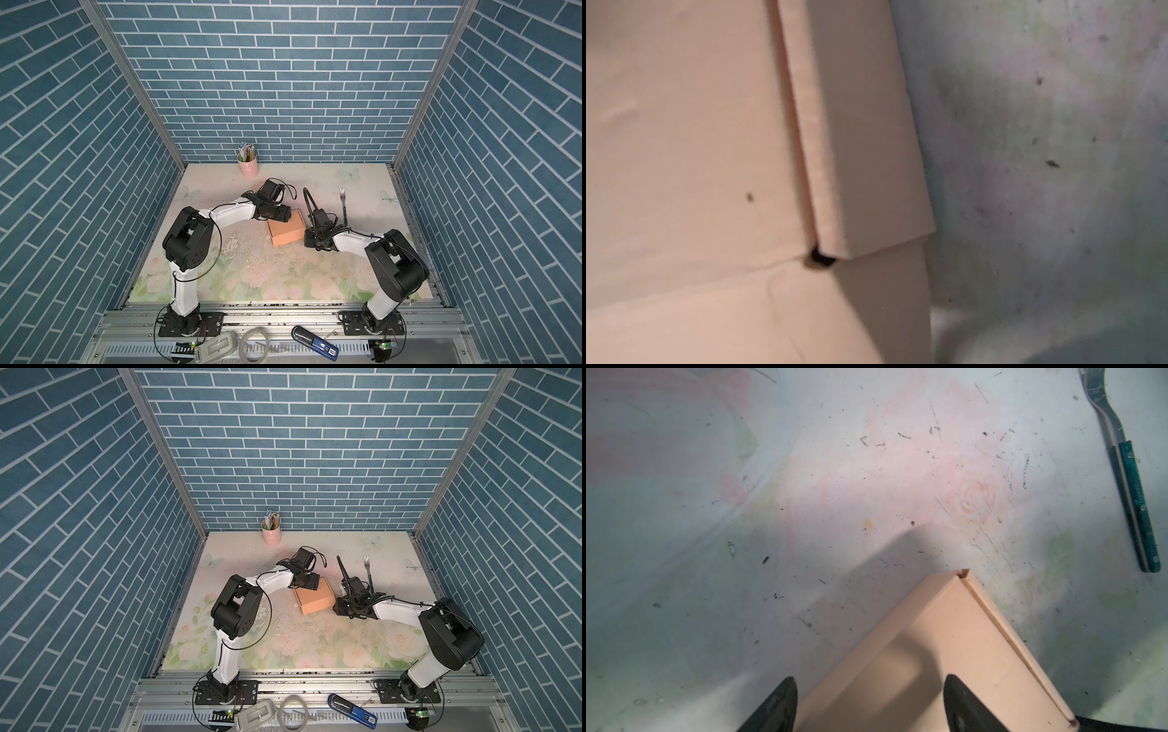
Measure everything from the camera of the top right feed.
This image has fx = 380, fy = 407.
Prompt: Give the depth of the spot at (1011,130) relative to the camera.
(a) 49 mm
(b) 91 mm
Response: b

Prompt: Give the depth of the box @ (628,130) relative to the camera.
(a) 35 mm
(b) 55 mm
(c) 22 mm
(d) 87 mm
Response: d

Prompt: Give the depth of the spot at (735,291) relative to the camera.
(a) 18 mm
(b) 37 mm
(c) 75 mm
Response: c

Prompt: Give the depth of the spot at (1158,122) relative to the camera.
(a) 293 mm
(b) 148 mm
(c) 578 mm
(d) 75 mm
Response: d

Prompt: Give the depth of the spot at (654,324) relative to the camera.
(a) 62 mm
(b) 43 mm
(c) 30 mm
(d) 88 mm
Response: d

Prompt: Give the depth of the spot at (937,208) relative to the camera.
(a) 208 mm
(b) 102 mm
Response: b

